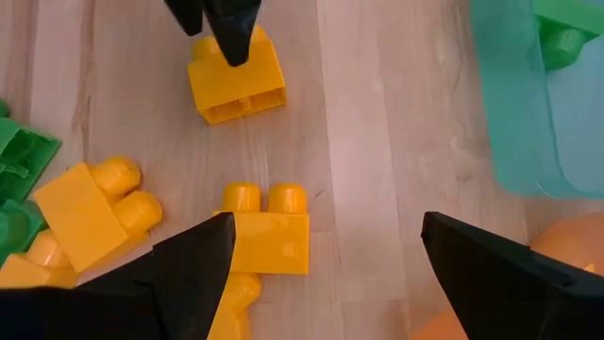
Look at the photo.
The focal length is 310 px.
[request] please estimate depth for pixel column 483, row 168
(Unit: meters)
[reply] I'd say 0.232 meters.
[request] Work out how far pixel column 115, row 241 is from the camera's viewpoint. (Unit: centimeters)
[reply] I'd say 19.6 centimeters.
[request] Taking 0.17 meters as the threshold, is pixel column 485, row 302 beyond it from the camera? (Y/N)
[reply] N.
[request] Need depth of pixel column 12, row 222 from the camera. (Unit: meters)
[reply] It's roughly 0.198 meters from the lens.
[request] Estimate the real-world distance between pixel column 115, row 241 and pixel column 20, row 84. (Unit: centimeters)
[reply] Somewhere around 16.5 centimeters.
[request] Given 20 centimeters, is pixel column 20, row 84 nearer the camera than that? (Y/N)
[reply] N.
